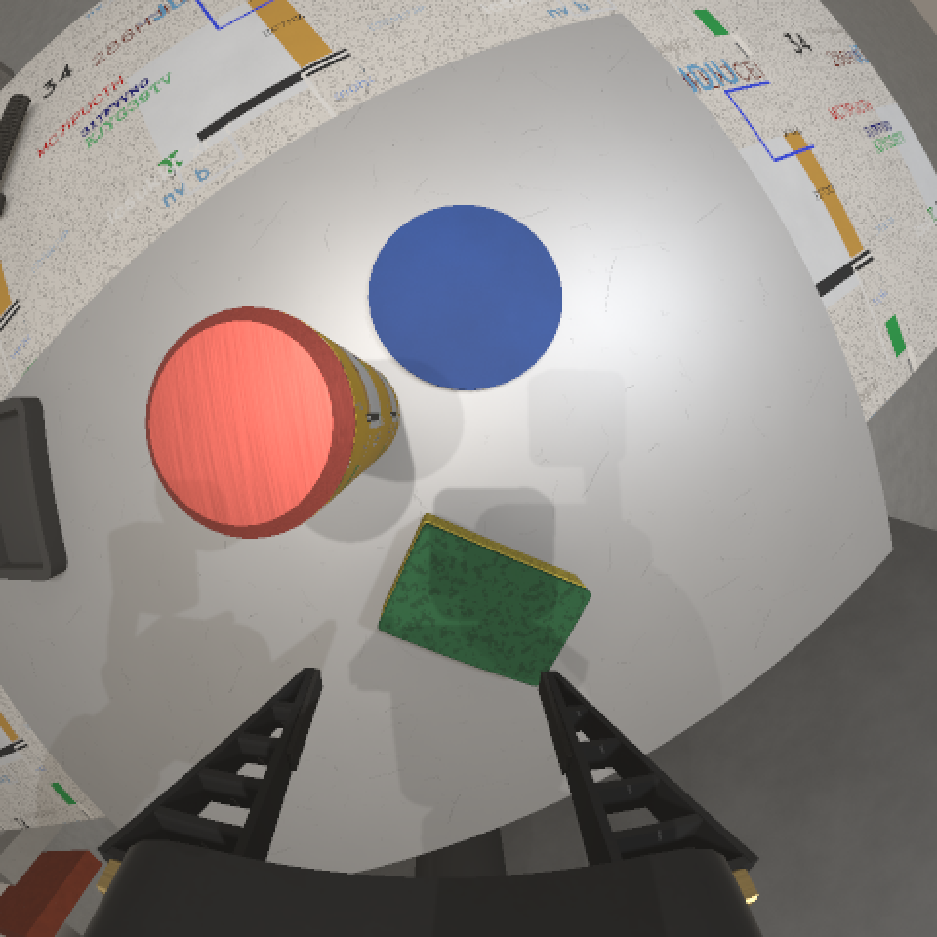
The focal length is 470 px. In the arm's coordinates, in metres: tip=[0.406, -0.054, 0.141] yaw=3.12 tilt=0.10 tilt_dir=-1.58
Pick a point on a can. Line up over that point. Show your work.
Can: pixel (264, 420)
Going straight down, the gripper lands at: (433, 536)
Offset right in the image ≈ -0.036 m
Offset up in the image ≈ 0.054 m
Image right, in the arm's axes = (cos(yaw), sin(yaw)) = (cos(3.12), sin(3.12)) = (-1.000, 0.022)
Image up, in the arm's axes = (-sin(yaw), cos(yaw)) = (-0.022, -1.000)
Move = offset right * image right + offset up * image up = -0.036 * (-1.000, 0.022) + 0.054 * (-0.022, -1.000) = (0.035, -0.055) m
Goal = tip + move = (0.406, -0.054) + (0.035, -0.055) = (0.441, -0.109) m
Length of the move = sqrt(0.035^2 + (-0.055)^2) = 0.065 m
Lined up before moving (within 0.02 m)? 0.065 >= 0.02, so no
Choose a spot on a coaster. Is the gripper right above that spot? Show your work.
Coaster: pixel (465, 297)
Going straight down, the gripper lands at: (433, 536)
Offset right in the image ≈ 0.014 m
Offset up in the image ≈ 0.110 m
Image right, in the arm's axes = (cos(yaw), sin(yaw)) = (cos(3.12), sin(3.12)) = (-1.000, 0.022)
Image up, in the arm's axes = (-sin(yaw), cos(yaw)) = (-0.022, -1.000)
Move = offset right * image right + offset up * image up = 0.014 * (-1.000, 0.022) + 0.110 * (-0.022, -1.000) = (-0.016, -0.110) m
Goal = tip + move = (0.406, -0.054) + (-0.016, -0.110) = (0.390, -0.164) m
Length of the move = sqrt((-0.016)^2 + (-0.110)^2) = 0.111 m
Lined up (within 0.02 m)? 0.111 >= 0.02, so no
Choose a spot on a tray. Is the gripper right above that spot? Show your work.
Tray: pixel (10, 490)
Going straight down, the gripper lands at: (433, 536)
Offset right in the image ≈ -0.289 m
Offset up in the image ≈ 0.008 m
Image right, in the arm's axes = (cos(yaw), sin(yaw)) = (cos(3.12), sin(3.12)) = (-1.000, 0.022)
Image up, in the arm's axes = (-sin(yaw), cos(yaw)) = (-0.022, -1.000)
Move = offset right * image right + offset up * image up = -0.289 * (-1.000, 0.022) + 0.008 * (-0.022, -1.000) = (0.289, -0.014) m
Goal = tip + move = (0.406, -0.054) + (0.289, -0.014) = (0.695, -0.068) m
Length of the move = sqrt(0.289^2 + (-0.014)^2) = 0.289 m
Lined up (within 0.02 m)? 0.289 >= 0.02, so no
